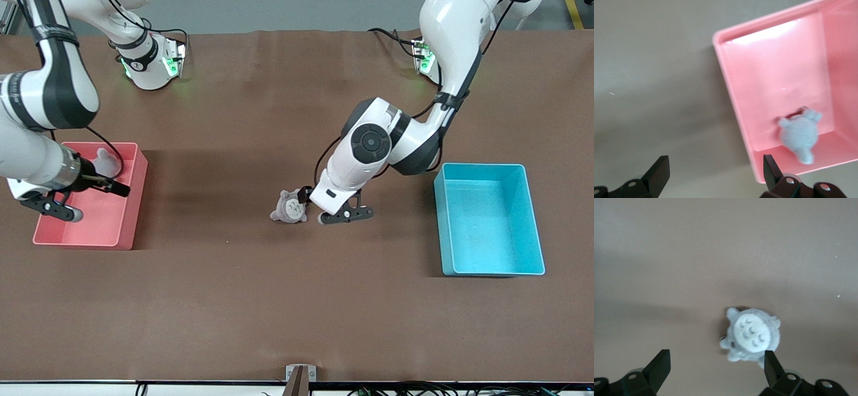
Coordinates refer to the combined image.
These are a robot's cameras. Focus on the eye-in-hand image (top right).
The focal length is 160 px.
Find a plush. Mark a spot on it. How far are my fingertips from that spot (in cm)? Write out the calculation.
Where the fingertips would meet: at (716, 157), depth ~ 16.4 cm
Plush: at (799, 137), depth ~ 35.3 cm
Forward = object depth - fingertip depth = 35.3 - 16.4 = 18.9 cm
Right of the fingertips ~ 17.2 cm
Down from the fingertips ~ 2.4 cm
Distance = sqrt(forward**2 + right**2 + down**2) = sqrt(18.9**2 + 17.2**2 + 2.4**2) = 25.7 cm
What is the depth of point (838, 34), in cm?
31.0
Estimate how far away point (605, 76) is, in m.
0.369
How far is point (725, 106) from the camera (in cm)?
39.5
